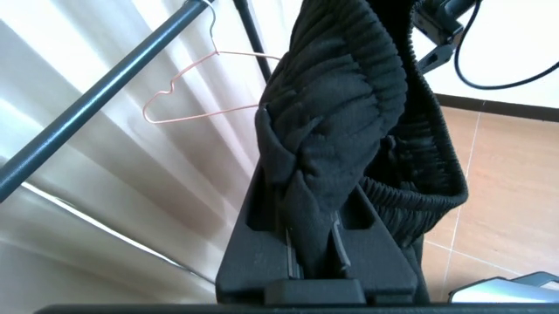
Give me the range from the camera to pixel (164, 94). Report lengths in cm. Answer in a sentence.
The camera is separated from pixel (164, 94) by 75.4 cm.
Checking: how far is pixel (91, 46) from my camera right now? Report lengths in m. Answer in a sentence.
The camera is separated from pixel (91, 46) by 0.565 m.
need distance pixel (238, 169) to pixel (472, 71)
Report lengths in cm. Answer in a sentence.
The estimated distance from pixel (472, 71) to pixel (238, 169) is 124.1 cm.
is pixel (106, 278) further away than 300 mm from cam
yes
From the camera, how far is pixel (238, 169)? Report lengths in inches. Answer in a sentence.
The distance from the camera to pixel (238, 169) is 44.0 in.
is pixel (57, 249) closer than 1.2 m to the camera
yes
